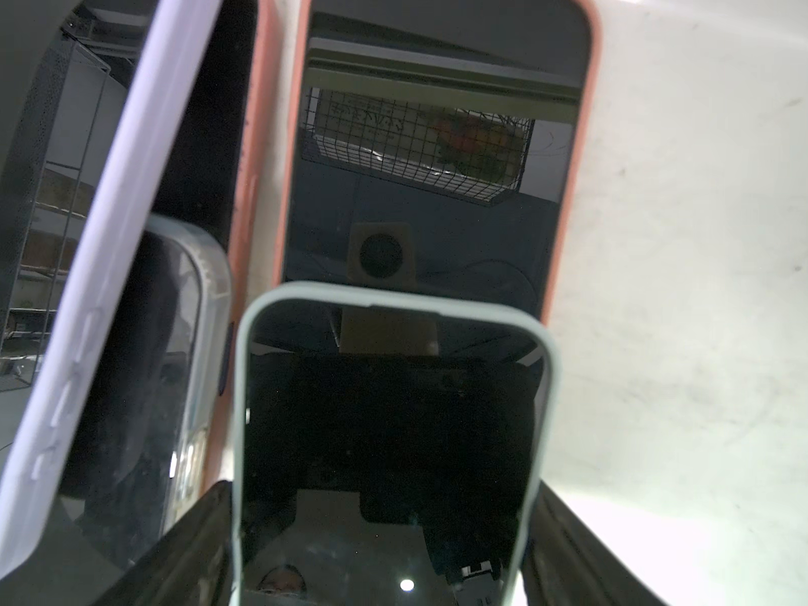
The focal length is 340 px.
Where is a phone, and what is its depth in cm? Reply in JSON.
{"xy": [438, 116], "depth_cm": 8.9}
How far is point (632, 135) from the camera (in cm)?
9.2
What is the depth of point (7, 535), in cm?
7.8
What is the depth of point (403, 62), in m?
0.088
